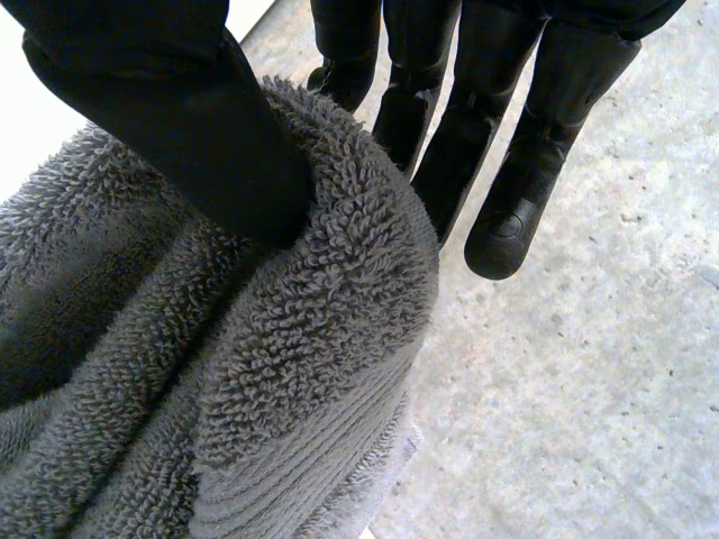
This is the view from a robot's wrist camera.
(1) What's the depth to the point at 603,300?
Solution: 58.5 centimetres
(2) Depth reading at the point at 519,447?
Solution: 59.0 centimetres
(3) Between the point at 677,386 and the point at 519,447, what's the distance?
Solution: 20.7 centimetres
